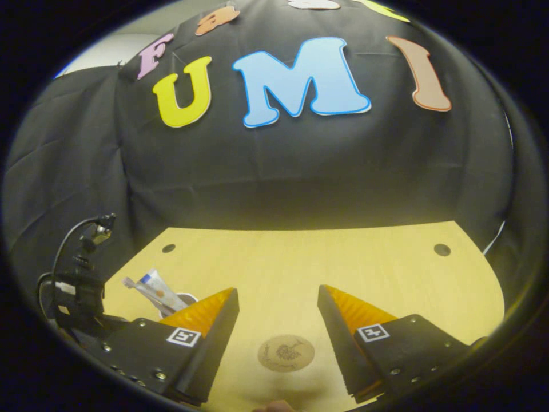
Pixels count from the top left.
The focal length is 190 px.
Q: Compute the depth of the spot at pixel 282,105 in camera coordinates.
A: Its depth is about 43.1cm.
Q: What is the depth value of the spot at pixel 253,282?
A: It's about 37.1cm away.
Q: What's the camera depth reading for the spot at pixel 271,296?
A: The spot at pixel 271,296 sits about 32.5cm away.
